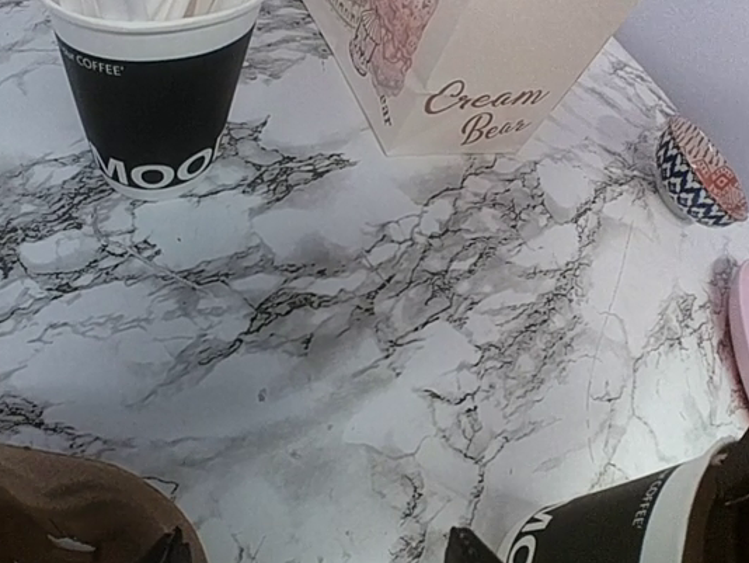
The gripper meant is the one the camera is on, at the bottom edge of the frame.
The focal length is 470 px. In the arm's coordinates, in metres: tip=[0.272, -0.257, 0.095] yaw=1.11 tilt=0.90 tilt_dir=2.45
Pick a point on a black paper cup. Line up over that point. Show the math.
Black paper cup: pixel (615, 559)
Spot straight below the gripper: (260, 538)
Gap right in the picture ≈ 0.096 m
Gap up in the picture ≈ -0.015 m
Picture right, in the arm's axes = (cos(yaw), sin(yaw)) = (cos(1.11), sin(1.11)) = (0.445, 0.896)
Picture up, in the arm's axes = (-sin(yaw), cos(yaw)) = (-0.896, 0.445)
Move = gap right · picture right + gap up · picture up = 0.096 · (0.445, 0.896) + (-0.015) · (-0.896, 0.445) = (0.056, 0.079) m
New position = tip + move = (0.272, -0.257) + (0.056, 0.079) = (0.328, -0.178) m
Distance to move = √(0.056² + 0.079²) = 0.097 m
Lined up before moving (within 0.02 m)? 0.097 ≥ 0.02, so no
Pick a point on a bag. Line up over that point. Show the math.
Bag: pixel (459, 55)
Spot straight below the gripper: (260, 538)
Gap right in the picture ≈ 0.077 m
Gap up in the picture ≈ 0.206 m
Picture right, in the arm's axes = (cos(yaw), sin(yaw)) = (cos(1.11), sin(1.11)) = (0.445, 0.896)
Picture up, in the arm's axes = (-sin(yaw), cos(yaw)) = (-0.896, 0.445)
Move = gap right · picture right + gap up · picture up = 0.077 · (0.445, 0.896) + 0.206 · (-0.896, 0.445) = (-0.150, 0.161) m
New position = tip + move = (0.272, -0.257) + (-0.150, 0.161) = (0.122, -0.096) m
Distance to move = √((-0.150)² + 0.161²) = 0.220 m
Lined up before moving (within 0.02 m)? 0.220 ≥ 0.02, so no
